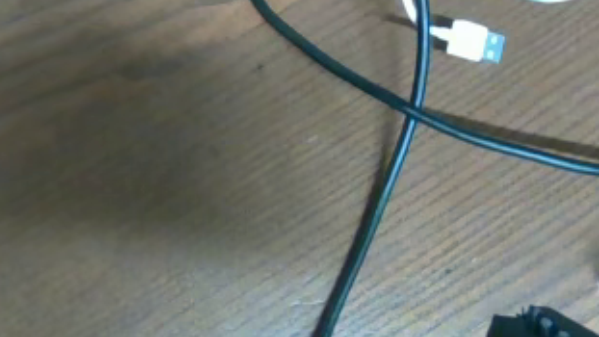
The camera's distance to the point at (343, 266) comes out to 9.5 inches.
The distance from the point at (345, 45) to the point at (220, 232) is 3.6 inches.
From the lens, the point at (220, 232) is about 9.3 inches away.
